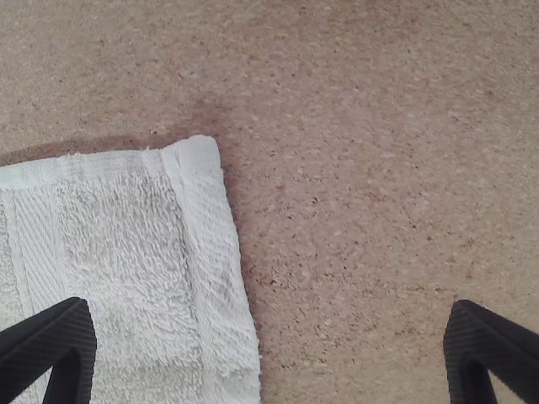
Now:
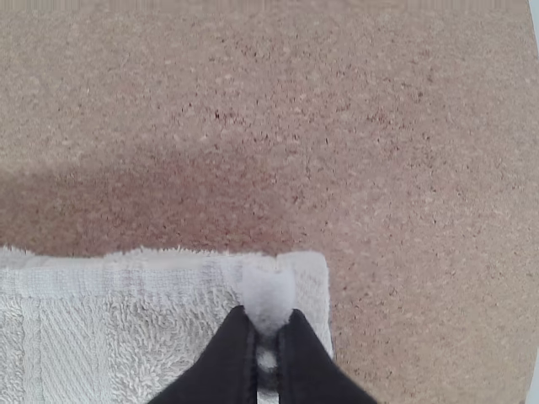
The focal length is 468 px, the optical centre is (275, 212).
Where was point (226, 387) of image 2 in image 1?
on the gripper
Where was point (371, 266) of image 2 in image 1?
out of view
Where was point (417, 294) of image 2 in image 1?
out of view
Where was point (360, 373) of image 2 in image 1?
out of view
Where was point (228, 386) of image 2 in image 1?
on the gripper
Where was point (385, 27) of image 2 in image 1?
[421, 215]
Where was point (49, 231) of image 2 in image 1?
out of view
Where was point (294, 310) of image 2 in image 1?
on the gripper
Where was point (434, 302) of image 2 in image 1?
out of view
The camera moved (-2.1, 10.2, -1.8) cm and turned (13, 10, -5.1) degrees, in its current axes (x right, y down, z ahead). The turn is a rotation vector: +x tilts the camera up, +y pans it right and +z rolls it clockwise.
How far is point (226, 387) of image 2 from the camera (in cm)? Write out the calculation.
Match in image 1: it moves with the camera, so can't triangulate
Estimated depth ~ 5.7 cm
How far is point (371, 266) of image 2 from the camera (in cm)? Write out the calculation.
Match in image 1: out of view, so can't triangulate
Estimated depth ~ 14.8 cm
